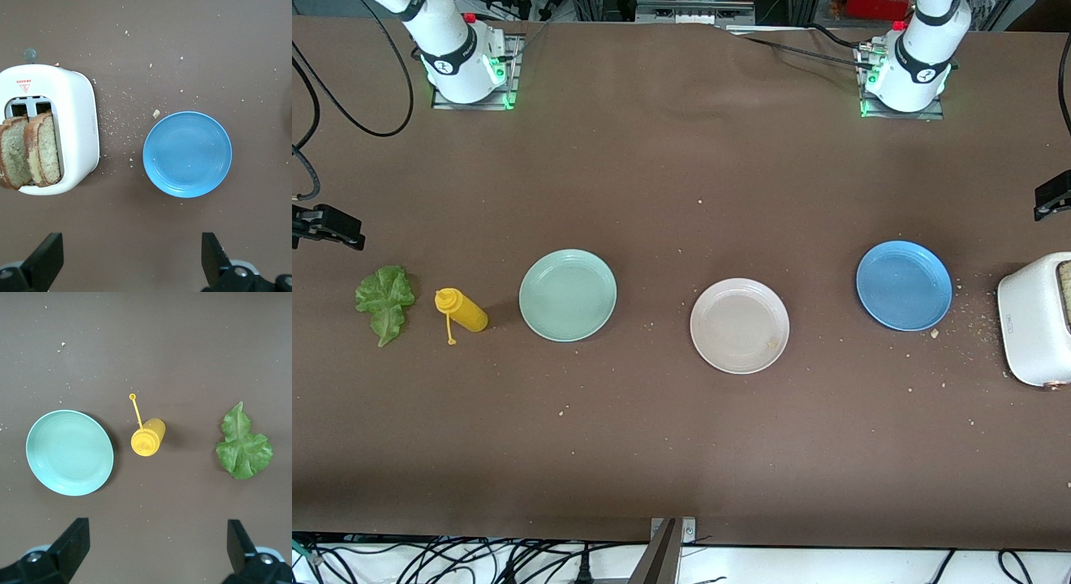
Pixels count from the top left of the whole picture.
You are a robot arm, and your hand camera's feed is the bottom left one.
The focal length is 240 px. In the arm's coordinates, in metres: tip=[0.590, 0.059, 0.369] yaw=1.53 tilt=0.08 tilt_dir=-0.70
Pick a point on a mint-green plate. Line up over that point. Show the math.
Mint-green plate: pixel (69, 452)
Going straight down, the gripper lands at: (177, 436)
Gap right in the picture ≈ -0.249 m
Gap up in the picture ≈ -0.036 m
Picture right, in the arm's axes = (cos(yaw), sin(yaw)) = (cos(1.53), sin(1.53)) = (0.041, 0.999)
Picture up, in the arm's axes = (-sin(yaw), cos(yaw)) = (-0.999, 0.041)
Move = gap right × picture right + gap up × picture up = -0.249 × (0.041, 0.999) + (-0.036) × (-0.999, 0.041) = (0.026, -0.250) m
Target = tip + move = (0.590, 0.059) + (0.026, -0.250) = (0.616, -0.191) m
Distance to move = √(0.026² + (-0.250)²) = 0.251 m
Lined up to begin with (within 0.02 m)? 0.251 ≥ 0.02, so no
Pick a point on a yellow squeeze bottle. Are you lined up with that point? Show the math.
Yellow squeeze bottle: pixel (147, 438)
Going straight down, the gripper lands at: (177, 436)
Gap right in the picture ≈ -0.043 m
Gap up in the picture ≈ 0.022 m
Picture right, in the arm's axes = (cos(yaw), sin(yaw)) = (cos(1.53), sin(1.53)) = (0.041, 0.999)
Picture up, in the arm's axes = (-sin(yaw), cos(yaw)) = (-0.999, 0.041)
Move = gap right × picture right + gap up × picture up = -0.043 × (0.041, 0.999) + 0.022 × (-0.999, 0.041) = (-0.024, -0.042) m
Target = tip + move = (0.590, 0.059) + (-0.024, -0.042) = (0.566, 0.017) m
Distance to move = √((-0.024)² + (-0.042)²) = 0.048 m
Lined up (within 0.02 m)? 0.048 ≥ 0.02, so no
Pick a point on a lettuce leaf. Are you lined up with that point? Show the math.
Lettuce leaf: pixel (243, 445)
Going straight down, the gripper lands at: (177, 436)
Gap right in the picture ≈ 0.145 m
Gap up in the picture ≈ -0.018 m
Picture right, in the arm's axes = (cos(yaw), sin(yaw)) = (cos(1.53), sin(1.53)) = (0.041, 0.999)
Picture up, in the arm's axes = (-sin(yaw), cos(yaw)) = (-0.999, 0.041)
Move = gap right × picture right + gap up × picture up = 0.145 × (0.041, 0.999) + (-0.018) × (-0.999, 0.041) = (0.024, 0.144) m
Target = tip + move = (0.590, 0.059) + (0.024, 0.144) = (0.614, 0.203) m
Distance to move = √(0.024² + 0.144²) = 0.146 m
Lined up (within 0.02 m)? 0.146 ≥ 0.02, so no
